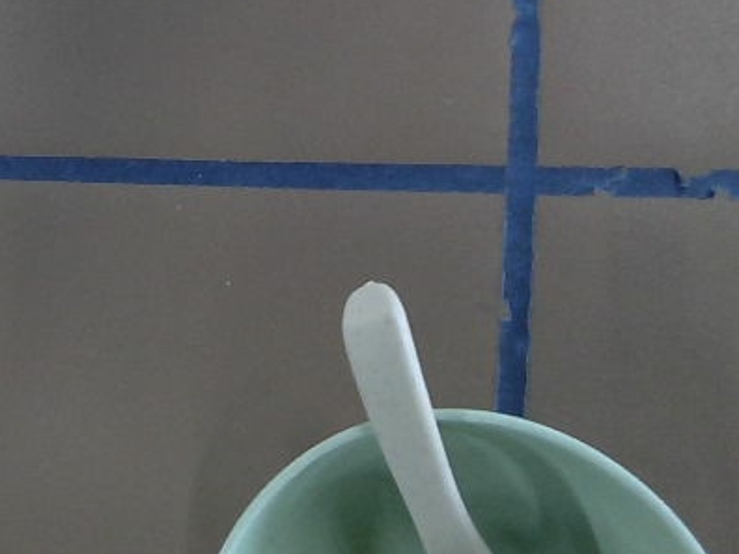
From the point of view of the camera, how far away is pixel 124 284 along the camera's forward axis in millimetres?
307

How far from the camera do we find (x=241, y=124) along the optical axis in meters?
0.311

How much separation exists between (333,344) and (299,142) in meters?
0.073

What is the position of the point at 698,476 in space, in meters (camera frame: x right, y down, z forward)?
(0.097, 0.059, 0.268)

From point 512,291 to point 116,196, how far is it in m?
0.147

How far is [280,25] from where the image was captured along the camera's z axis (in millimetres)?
316

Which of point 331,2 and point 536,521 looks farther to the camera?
point 331,2

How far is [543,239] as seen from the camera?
28.7cm

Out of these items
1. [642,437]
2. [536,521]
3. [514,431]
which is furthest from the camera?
[642,437]

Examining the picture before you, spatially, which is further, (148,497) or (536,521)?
(148,497)

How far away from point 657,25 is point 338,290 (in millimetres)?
139

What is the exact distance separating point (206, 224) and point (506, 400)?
120 millimetres

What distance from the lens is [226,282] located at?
0.989 feet

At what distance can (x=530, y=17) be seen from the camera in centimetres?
30.2

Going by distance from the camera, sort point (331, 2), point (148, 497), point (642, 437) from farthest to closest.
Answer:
point (331, 2) > point (148, 497) > point (642, 437)

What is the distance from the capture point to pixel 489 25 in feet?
0.995

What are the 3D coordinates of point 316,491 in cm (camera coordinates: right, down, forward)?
(-1.5, 5.9, 24.0)

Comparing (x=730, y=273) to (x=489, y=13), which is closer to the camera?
(x=730, y=273)

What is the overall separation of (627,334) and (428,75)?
11.0 cm

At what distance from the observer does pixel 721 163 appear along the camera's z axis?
283mm

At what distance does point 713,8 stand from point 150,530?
0.841 feet

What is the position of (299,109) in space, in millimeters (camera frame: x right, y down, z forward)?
(-25, -61, 309)

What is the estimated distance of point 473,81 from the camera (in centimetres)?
30.1
